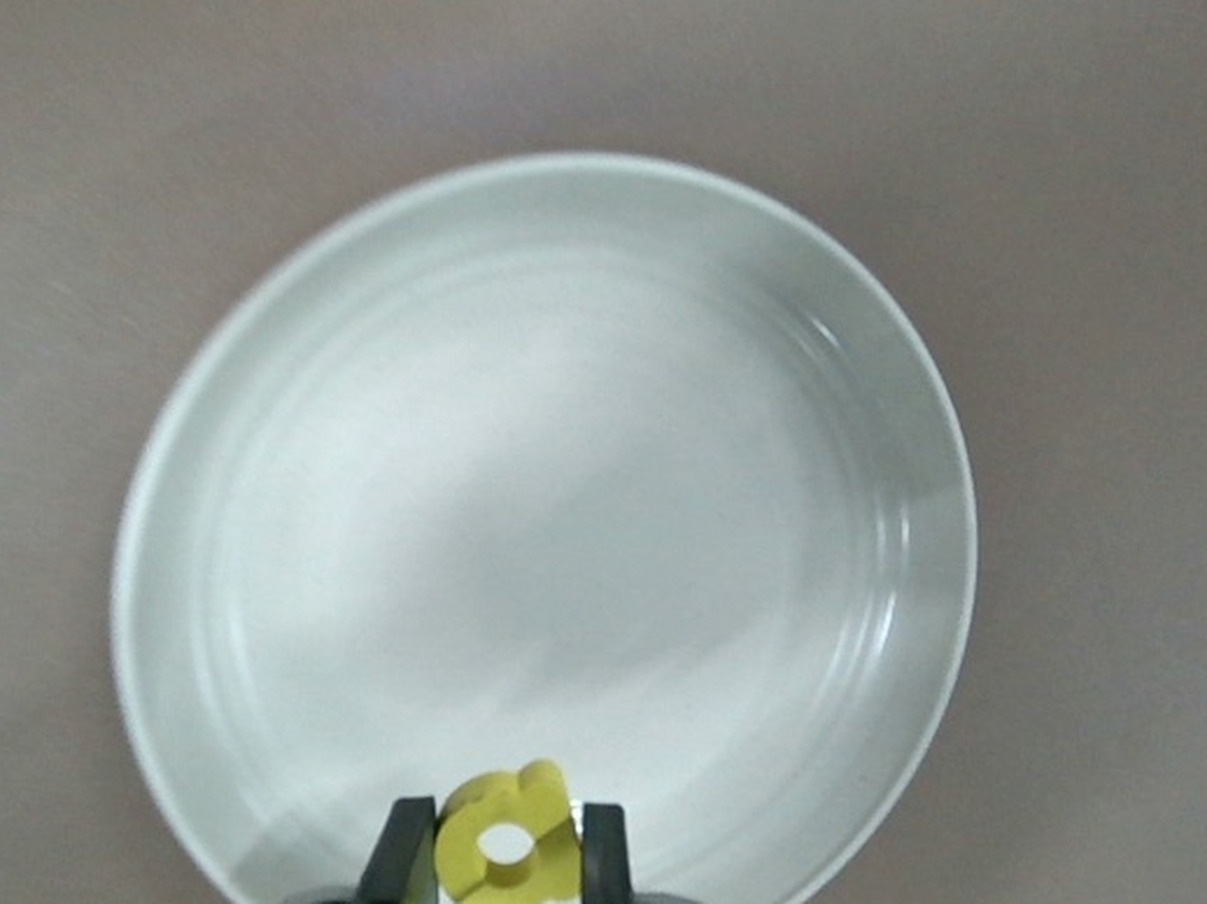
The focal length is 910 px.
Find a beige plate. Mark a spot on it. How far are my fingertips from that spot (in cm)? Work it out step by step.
Where the fingertips would meet: pixel (512, 858), depth ≈ 16.4 cm
Beige plate: pixel (544, 551), depth ≈ 21.6 cm
Ahead = object depth − fingertip depth = 21.6 − 16.4 = 5.2 cm
Right of the fingertips ≈ 0.4 cm
Down from the fingertips ≈ -5.5 cm
Straight-line distance = √(ahead² + right² + down²) = √(5.2² + 0.4² + (-5.5)²) = 7.6 cm
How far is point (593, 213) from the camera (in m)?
0.188
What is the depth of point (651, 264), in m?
0.199
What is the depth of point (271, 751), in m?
0.204
